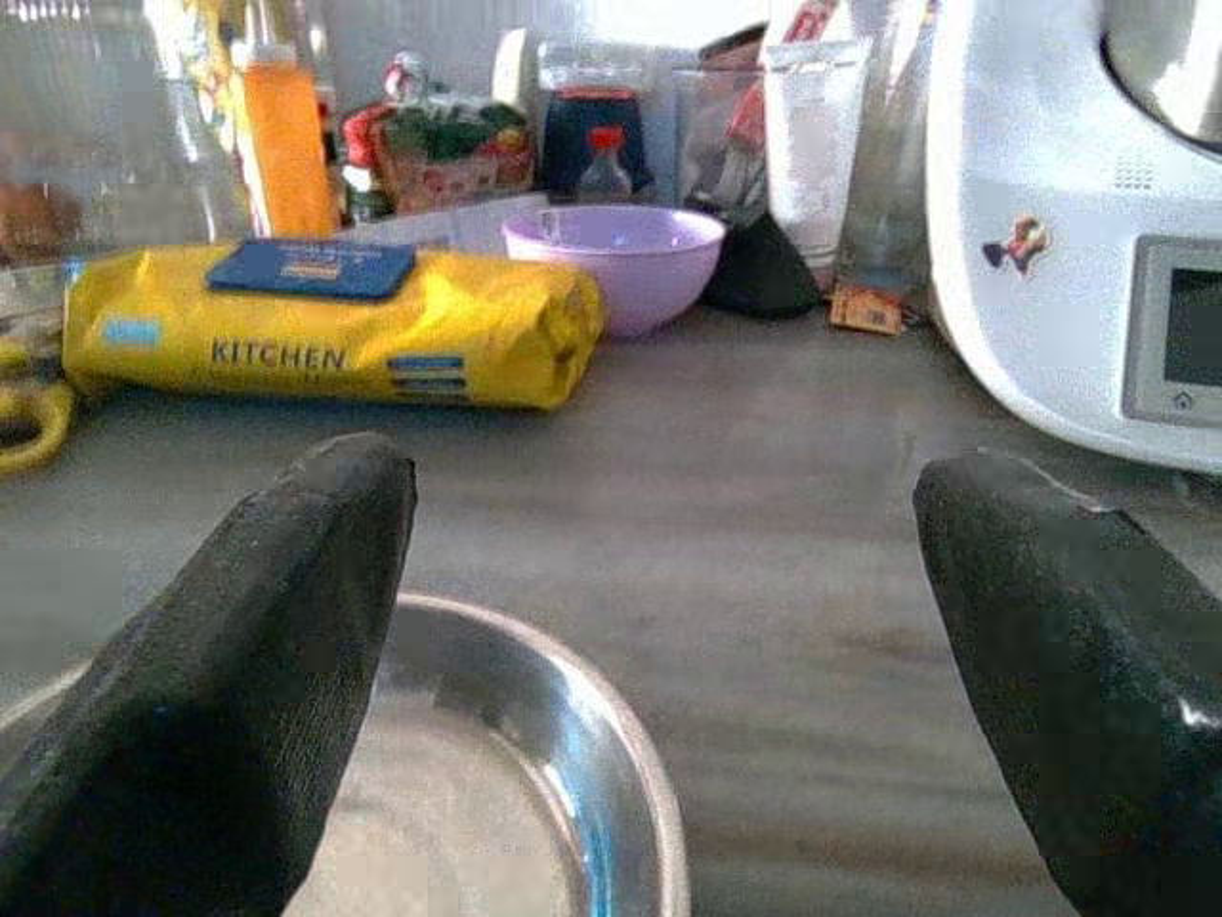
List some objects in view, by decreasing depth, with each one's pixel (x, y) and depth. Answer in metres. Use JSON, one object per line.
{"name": "clear glass vase", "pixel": [883, 243], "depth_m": 0.564}
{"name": "clear bottle with red cap", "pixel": [606, 180], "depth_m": 0.558}
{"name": "purple plastic bowl", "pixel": [566, 230], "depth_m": 0.535}
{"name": "black plastic object", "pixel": [760, 274], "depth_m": 0.521}
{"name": "orange bottle", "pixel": [279, 127], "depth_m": 0.472}
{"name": "white kitchen machine", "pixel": [1075, 146], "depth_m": 0.359}
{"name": "yellow kitchen wipes package", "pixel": [459, 329], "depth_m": 0.340}
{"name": "yellow scissors", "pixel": [37, 405], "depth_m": 0.334}
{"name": "round metal tray", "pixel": [493, 770], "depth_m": 0.187}
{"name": "black plastic object", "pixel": [1089, 658], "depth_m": 0.064}

